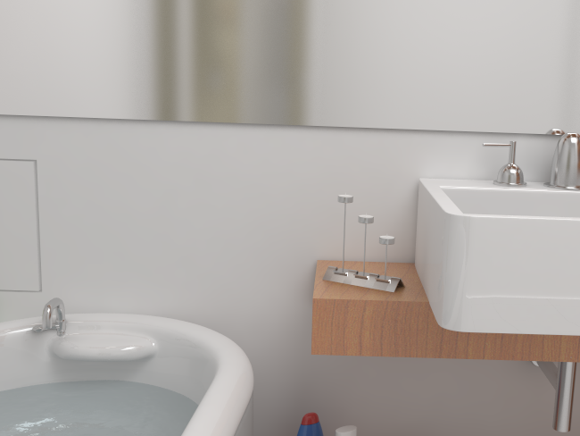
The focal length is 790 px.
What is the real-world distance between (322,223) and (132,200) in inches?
18.6

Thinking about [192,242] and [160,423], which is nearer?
[160,423]

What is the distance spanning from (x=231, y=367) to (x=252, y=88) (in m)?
0.68

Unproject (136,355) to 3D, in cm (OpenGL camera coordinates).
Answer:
(-35, -32, -187)

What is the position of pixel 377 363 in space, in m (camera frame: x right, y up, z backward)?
(0.23, -0.38, -2.03)

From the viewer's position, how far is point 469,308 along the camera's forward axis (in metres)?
1.43

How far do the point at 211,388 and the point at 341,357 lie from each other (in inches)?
22.7

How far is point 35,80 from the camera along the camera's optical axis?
1.95 m

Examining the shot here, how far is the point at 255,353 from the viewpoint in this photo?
204 centimetres

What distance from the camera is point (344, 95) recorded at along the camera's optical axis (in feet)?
6.27

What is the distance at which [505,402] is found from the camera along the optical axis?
2028 millimetres

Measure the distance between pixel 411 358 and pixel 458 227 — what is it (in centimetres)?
70

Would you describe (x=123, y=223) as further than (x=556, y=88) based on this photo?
Yes

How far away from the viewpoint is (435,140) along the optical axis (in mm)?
1922

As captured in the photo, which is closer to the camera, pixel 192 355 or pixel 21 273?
pixel 192 355

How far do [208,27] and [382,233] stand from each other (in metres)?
0.65

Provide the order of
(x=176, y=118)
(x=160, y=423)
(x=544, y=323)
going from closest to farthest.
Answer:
(x=544, y=323), (x=160, y=423), (x=176, y=118)

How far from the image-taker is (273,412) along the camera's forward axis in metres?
2.07

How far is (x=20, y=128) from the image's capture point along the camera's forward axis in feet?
6.50

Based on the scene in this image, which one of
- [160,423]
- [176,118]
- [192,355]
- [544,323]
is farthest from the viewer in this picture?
[176,118]

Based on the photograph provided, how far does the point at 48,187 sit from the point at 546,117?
4.04 ft

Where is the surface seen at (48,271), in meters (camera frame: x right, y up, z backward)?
(-0.60, -0.13, -2.04)

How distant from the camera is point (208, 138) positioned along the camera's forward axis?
1.96 meters
